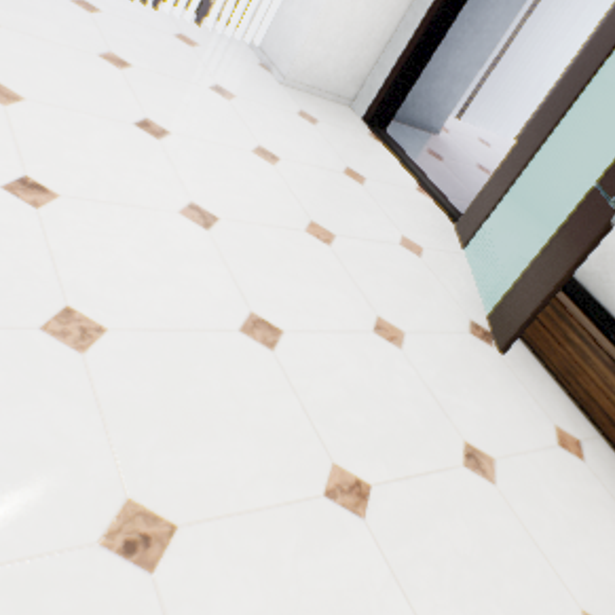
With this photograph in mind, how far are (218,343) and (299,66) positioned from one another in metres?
3.35

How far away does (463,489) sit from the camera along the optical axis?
2683mm

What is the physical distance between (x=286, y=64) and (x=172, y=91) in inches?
56.7

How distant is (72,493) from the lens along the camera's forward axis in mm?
1908

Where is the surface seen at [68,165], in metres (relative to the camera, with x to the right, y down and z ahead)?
(-1.03, -0.63, 3.01)

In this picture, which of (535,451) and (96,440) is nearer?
(96,440)

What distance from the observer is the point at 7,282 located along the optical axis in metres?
2.34

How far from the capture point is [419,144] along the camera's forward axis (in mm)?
5968

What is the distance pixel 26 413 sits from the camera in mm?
2018

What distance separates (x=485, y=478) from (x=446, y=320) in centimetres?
108

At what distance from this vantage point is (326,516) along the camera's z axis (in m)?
2.26

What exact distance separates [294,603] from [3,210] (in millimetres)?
1718

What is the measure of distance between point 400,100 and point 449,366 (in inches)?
121

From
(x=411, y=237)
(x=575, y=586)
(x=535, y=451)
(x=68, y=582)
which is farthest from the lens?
(x=411, y=237)

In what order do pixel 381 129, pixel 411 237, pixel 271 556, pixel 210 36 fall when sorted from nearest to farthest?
pixel 271 556
pixel 411 237
pixel 210 36
pixel 381 129

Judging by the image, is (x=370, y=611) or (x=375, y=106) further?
(x=375, y=106)

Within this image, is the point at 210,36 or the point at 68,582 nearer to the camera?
the point at 68,582

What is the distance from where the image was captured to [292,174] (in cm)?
411

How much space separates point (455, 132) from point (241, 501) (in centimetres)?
577

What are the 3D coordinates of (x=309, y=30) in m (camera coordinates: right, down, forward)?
(0.03, -2.16, 5.06)

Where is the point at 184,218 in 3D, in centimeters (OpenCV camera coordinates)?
(-55, -42, 315)

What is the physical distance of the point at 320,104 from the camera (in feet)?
17.7

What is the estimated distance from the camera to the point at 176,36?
16.1 ft
